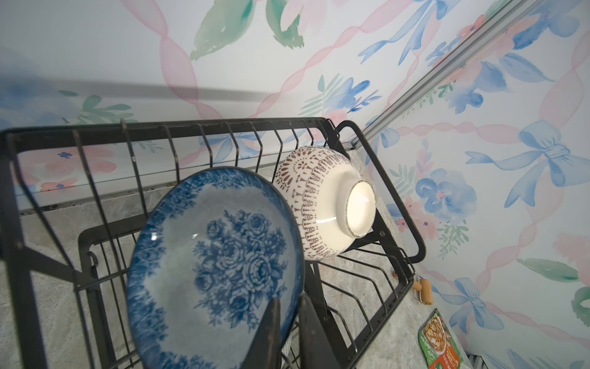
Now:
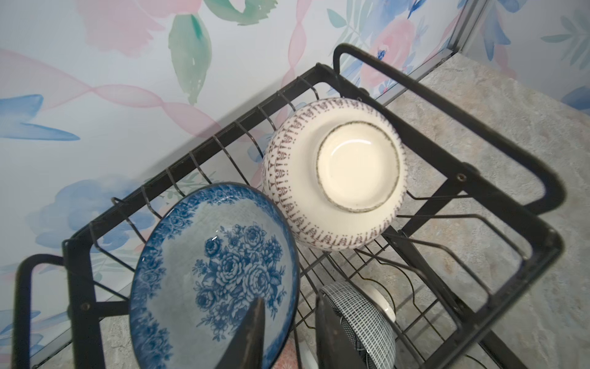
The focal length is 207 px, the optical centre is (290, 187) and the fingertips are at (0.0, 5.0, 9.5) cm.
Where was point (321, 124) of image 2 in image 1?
[345, 171]
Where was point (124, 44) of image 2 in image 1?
out of view
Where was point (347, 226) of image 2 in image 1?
[337, 243]
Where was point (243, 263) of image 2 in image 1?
[245, 250]
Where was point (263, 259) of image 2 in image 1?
[265, 250]
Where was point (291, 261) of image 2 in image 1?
[295, 258]
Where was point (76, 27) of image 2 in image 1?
out of view
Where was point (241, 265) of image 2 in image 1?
[243, 252]
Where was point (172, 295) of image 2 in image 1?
[171, 275]
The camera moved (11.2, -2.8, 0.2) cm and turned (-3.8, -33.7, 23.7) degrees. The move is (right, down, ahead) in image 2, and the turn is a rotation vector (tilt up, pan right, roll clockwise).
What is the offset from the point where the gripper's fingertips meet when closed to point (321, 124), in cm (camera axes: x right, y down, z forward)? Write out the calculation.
Same point in image 1: (345, 171)
Lens distortion: small
Without the rotation = (345, 171) rotated by (3.8, 33.7, -23.7) degrees = (498, 84)
Parallax in x = 498 - 321 = 177 px
Pixels from centre = 498 - 290 = 208 px
Depth = (focal length · move right - pixels from centre · move ahead) / parallax = (207 · 11.2 - 208 · 0.2) / 177 = (2318.4 - 41.6) / 177 = 2276.8 / 177 = 12.9 cm
Right of the camera ≈ 1.9 cm
Down from the camera ≈ -3.7 cm
From the fingertips = (right, down, depth) - fingertips = (1.9, -3.7, 12.9) - (0.0, 5.0, 9.5) = (1.9, -8.7, 3.4) cm
Between the fingers? no
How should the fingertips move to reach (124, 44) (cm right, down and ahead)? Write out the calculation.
Same point in image 1: out of view, so can't triangulate
Estimated depth ≈ 19.8 cm
Right of the camera ≈ -16.0 cm
Down from the camera ≈ -13.0 cm
From the fingertips = (right, down, depth) - fingertips = (-16.0, -13.0, 19.8) - (0.0, 5.0, 9.5) = (-16.0, -18.0, 10.3) cm
Between the fingers? no
